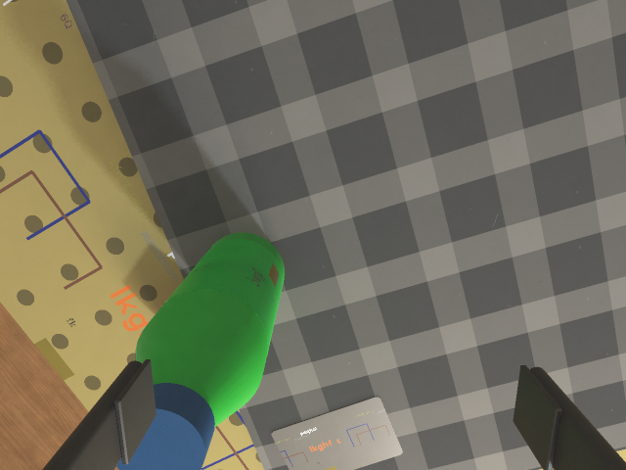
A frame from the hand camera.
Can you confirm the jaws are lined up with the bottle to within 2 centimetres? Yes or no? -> No.
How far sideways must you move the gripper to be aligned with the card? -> 1.0 centimetres right.
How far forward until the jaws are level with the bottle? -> 4.4 centimetres.
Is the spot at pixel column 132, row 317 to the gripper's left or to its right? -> Left.
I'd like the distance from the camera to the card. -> 32.1 centimetres.
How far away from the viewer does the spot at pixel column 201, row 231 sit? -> 28.1 centimetres.
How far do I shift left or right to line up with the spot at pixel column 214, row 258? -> 6.1 centimetres left.
